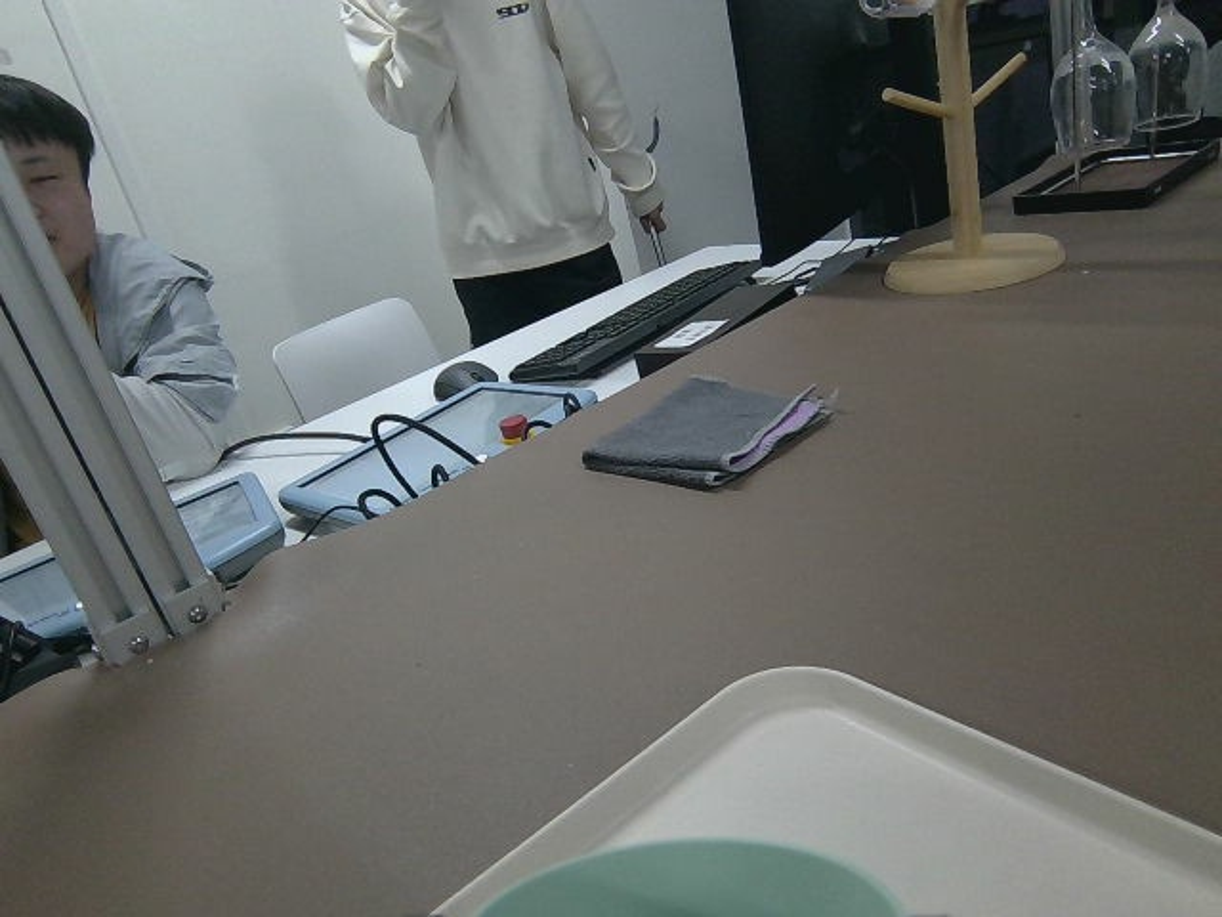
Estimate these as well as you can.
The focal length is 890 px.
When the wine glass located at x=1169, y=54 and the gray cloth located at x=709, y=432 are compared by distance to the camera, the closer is the gray cloth.
